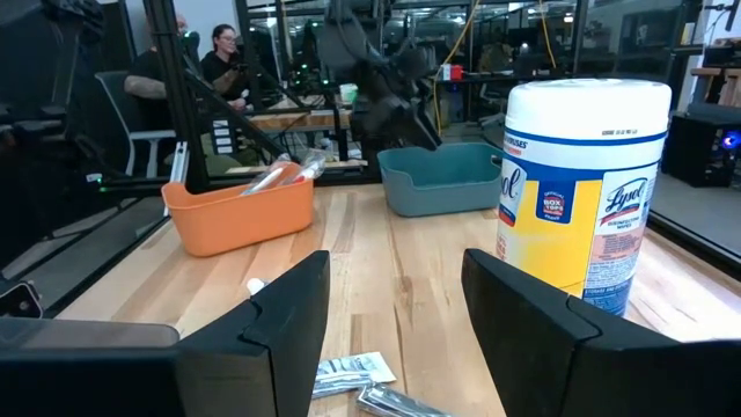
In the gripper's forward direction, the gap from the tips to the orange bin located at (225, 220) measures 36.8 centimeters.
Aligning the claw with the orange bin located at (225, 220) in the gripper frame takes 20.5 centimeters to the left and 13.4 centimeters down.
